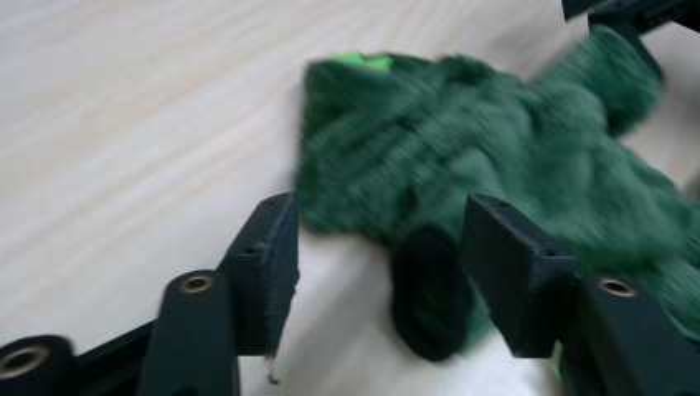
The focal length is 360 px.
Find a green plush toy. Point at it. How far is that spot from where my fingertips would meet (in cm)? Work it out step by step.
Where the fingertips would meet: at (380, 221), depth ≈ 11.4 cm
Green plush toy: at (426, 132), depth ≈ 14.8 cm
Forward = object depth − fingertip depth = 14.8 − 11.4 = 3.4 cm
Right of the fingertips ≈ 2.2 cm
Down from the fingertips ≈ -3.4 cm
Distance = √(forward² + right² + down²) = √(3.4² + 2.2² + (-3.4)²) = 5.3 cm
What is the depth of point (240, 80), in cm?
21.1
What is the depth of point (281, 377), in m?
0.129
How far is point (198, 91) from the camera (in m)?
0.202
